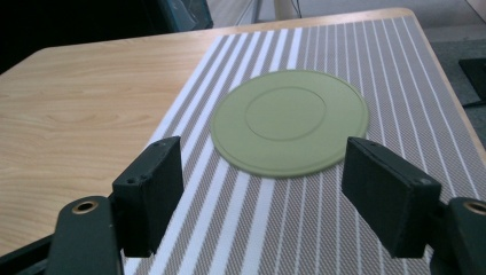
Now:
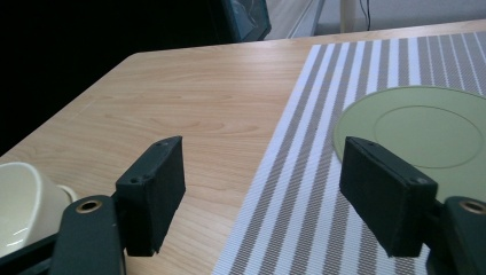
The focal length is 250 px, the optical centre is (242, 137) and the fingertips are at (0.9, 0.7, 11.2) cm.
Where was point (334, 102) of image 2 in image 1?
[221, 88]
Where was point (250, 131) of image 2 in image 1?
[141, 120]
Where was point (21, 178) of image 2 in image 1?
out of view
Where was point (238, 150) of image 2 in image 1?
[126, 140]
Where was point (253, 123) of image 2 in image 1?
[146, 112]
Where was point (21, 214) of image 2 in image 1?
out of view
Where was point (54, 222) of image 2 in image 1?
out of view
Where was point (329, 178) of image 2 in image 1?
[199, 163]
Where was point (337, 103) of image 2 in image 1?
[224, 88]
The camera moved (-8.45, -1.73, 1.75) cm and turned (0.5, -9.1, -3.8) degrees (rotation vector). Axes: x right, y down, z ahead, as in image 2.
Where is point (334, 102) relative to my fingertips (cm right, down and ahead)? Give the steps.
In image 1: (221, 88)
Lens distortion: small
Corrected for the turn = (221, 88) rotated by (-0.5, 9.1, 3.8) degrees = (264, 90)
Shift in x = 264 - 334 = -70 px
Pixels from centre = 264 - 242 = 22 px
Depth = (focal length × move right - pixels from centre × move ahead) / shift = (250 × (-8.45) - 22 × 1.75) / (-70) = (-2112.5 - 38.5) / (-70) = -2151 / (-70) = 30.7 cm
Right of the camera = (x - centre x) × depth / focal length = (334 - 242) × 30.7 / 250 = 11.3 cm
Down from the camera = (y - centre y) × depth / focal length = (102 - 137) × 30.7 / 250 = -4.3 cm
From the fingertips = (right, down, depth) - fingertips = (11.3, -4.3, 30.7) - (0.9, 0.7, 11.2) = (10.4, -5.0, 19.5) cm
Would closing now pinch that exact spot? no
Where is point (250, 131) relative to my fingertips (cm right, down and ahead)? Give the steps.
In image 1: (141, 120)
Lens distortion: small
Corrected for the turn = (141, 120) rotated by (-0.5, 9.1, 3.8) degrees = (186, 118)
Shift in x = 186 - 250 = -64 px
Pixels from centre = 186 - 242 = -56 px
Depth = (focal length × move right - pixels from centre × move ahead) / shift = (250 × (-8.45) - (-56) × 1.75) / (-64) = (-2112.5 - (-98)) / (-64) = -2014.5 / (-64) = 31.5 cm
Right of the camera = (x - centre x) × depth / focal length = (250 - 242) × 31.5 / 250 = 1.0 cm
Down from the camera = (y - centre y) × depth / focal length = (131 - 137) × 31.5 / 250 = -0.8 cm
From the fingertips = (right, down, depth) - fingertips = (1.0, -0.8, 31.5) - (0.9, 0.7, 11.2) = (0.1, -1.5, 20.3) cm
Would closing now pinch that exact spot? no
